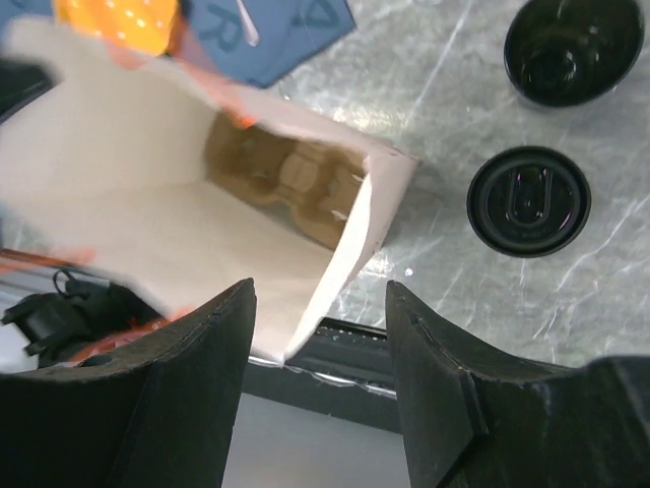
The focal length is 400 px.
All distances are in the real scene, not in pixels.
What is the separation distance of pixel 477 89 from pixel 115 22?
46.4 centimetres

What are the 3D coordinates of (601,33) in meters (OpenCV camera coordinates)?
(0.207, -0.160, 0.303)

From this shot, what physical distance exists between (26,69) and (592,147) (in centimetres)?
44.7

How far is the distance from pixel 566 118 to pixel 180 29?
453mm

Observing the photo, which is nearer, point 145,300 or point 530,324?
point 530,324

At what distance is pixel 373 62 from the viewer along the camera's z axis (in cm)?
42.9

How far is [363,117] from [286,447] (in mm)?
435

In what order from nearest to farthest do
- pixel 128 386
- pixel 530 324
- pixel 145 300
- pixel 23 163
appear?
pixel 128 386 → pixel 23 163 → pixel 530 324 → pixel 145 300

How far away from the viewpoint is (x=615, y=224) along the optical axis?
377mm

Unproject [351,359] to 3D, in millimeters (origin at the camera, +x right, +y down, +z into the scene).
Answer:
(23, 143, 486)

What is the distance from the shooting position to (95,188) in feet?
0.96

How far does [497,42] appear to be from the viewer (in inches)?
15.27

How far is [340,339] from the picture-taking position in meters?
0.49

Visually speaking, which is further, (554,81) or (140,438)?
(554,81)

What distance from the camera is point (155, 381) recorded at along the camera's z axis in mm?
68

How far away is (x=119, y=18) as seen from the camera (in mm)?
512

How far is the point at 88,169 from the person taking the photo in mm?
281

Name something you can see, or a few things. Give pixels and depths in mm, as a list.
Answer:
- open cup (574, 46): 340 mm
- lidded cup (528, 200): 305 mm
